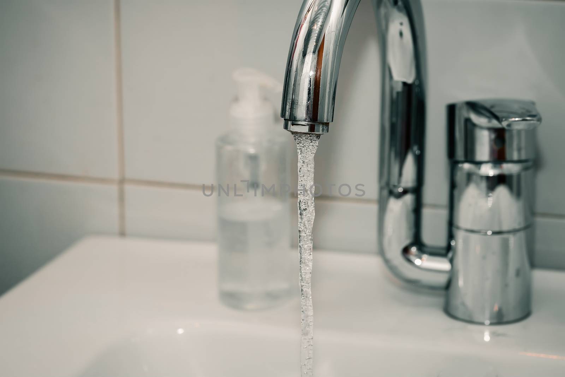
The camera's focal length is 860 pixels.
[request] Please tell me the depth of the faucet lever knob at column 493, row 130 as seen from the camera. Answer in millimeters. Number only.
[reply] 490
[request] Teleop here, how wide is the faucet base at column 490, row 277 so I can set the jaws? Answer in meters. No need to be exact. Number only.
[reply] 0.05
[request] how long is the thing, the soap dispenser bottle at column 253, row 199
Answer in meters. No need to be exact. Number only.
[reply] 0.16
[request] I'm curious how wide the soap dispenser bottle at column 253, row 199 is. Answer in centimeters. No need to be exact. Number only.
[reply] 5
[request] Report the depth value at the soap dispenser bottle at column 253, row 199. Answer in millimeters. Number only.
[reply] 568
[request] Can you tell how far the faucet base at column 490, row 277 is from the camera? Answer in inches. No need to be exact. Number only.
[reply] 20
